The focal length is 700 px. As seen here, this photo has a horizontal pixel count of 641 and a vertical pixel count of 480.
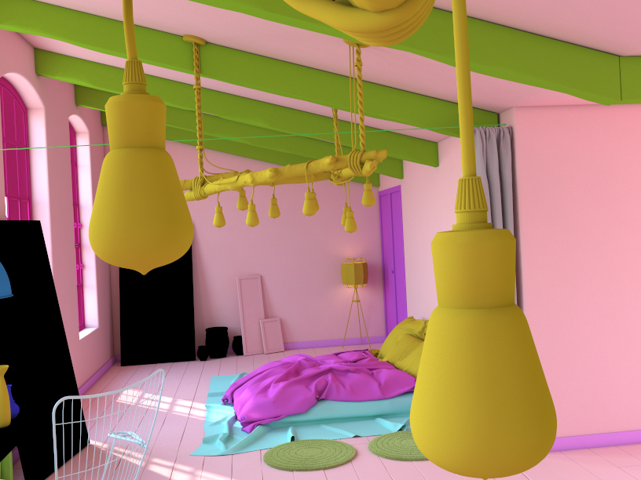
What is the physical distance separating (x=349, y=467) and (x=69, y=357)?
2.97m

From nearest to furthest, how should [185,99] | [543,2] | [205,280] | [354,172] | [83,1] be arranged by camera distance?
[543,2] → [354,172] → [83,1] → [185,99] → [205,280]

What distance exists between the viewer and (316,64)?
19.2 feet

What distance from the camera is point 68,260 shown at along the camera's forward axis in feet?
28.7

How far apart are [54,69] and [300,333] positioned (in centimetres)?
590

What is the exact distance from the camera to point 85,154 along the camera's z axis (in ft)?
33.7

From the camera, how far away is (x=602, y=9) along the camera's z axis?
3558mm

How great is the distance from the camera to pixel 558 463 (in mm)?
5582

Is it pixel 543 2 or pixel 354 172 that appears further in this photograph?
pixel 354 172

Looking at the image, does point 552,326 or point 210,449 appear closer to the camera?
point 552,326

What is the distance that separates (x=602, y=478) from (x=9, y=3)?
235 inches

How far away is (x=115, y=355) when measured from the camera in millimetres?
11359

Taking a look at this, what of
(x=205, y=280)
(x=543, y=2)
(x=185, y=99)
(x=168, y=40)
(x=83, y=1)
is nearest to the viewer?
(x=543, y=2)

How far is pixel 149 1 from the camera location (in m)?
5.10

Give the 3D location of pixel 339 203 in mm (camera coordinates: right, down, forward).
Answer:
(326, -619, 11760)

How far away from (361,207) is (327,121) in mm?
3930

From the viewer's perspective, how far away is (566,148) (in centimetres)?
589

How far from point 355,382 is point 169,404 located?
2410mm

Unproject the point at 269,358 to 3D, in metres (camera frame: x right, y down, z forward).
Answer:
(-0.79, 1.86, 11.00)

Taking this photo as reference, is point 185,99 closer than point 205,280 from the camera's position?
Yes

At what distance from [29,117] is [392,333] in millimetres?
5005

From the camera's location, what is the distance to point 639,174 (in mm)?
5966

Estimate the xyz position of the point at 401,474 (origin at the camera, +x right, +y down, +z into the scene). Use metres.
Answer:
(0.64, 1.86, 5.56)
